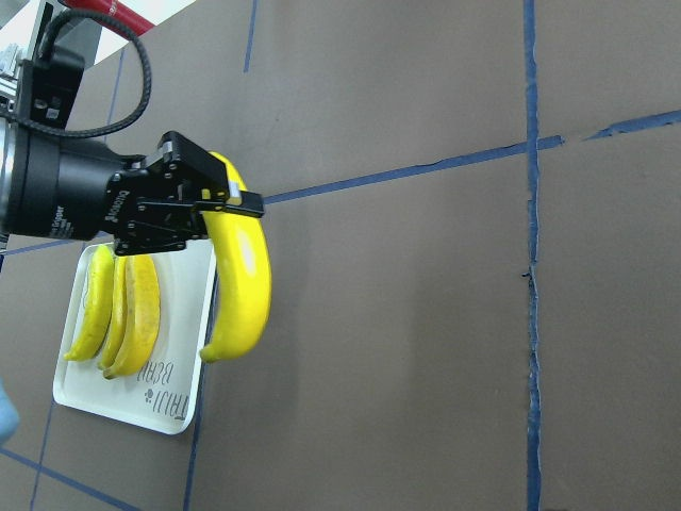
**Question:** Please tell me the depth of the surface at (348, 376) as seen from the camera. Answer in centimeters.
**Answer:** I'd say 48.1 cm.

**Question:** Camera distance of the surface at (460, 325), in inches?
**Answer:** Its depth is about 16.6 in.

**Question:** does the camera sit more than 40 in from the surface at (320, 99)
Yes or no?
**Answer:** no

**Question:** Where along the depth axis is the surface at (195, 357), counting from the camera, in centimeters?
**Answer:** 62.6 cm or so.

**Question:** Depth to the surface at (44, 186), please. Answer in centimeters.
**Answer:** The camera is 29.7 cm from the surface at (44, 186).

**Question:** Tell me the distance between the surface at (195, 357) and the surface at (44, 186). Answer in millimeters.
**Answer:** About 372 mm, straight-line.

